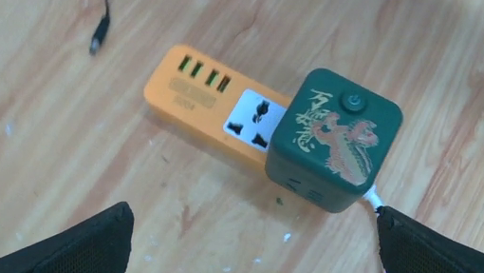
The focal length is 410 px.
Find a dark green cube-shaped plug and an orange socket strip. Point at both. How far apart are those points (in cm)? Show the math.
Dark green cube-shaped plug: pixel (335, 132), depth ≈ 21.0 cm
Orange socket strip: pixel (204, 97), depth ≈ 27.8 cm
Offset across the image ≈ 8.0 cm
Depth offset = 27.8 - 21.0 = 6.8 cm
Distance = √(offset across the image² + depth offset²) = √(8.0² + 6.8²) = 10.5 cm
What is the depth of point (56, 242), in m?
0.11
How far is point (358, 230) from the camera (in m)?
0.29
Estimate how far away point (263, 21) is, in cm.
32.8
